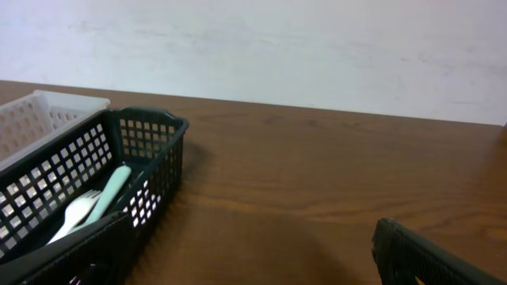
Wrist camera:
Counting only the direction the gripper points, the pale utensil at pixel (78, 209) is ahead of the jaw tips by 16.0 cm.
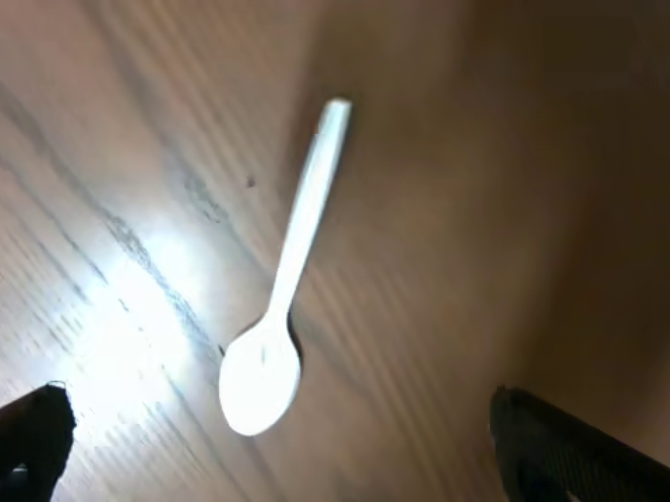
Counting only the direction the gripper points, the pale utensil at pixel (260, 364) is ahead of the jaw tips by 10.4 cm.
